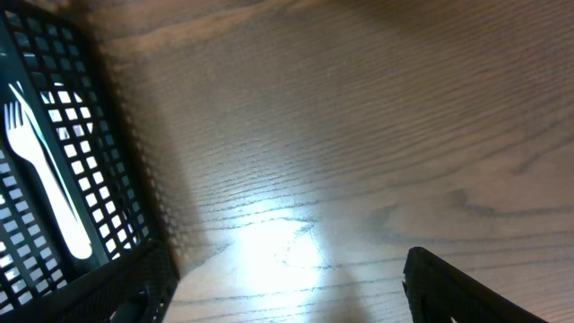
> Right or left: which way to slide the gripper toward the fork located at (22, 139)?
left
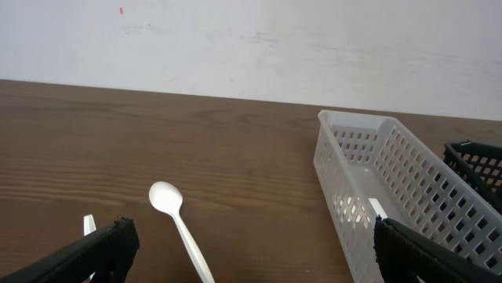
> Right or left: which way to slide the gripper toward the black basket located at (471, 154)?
right
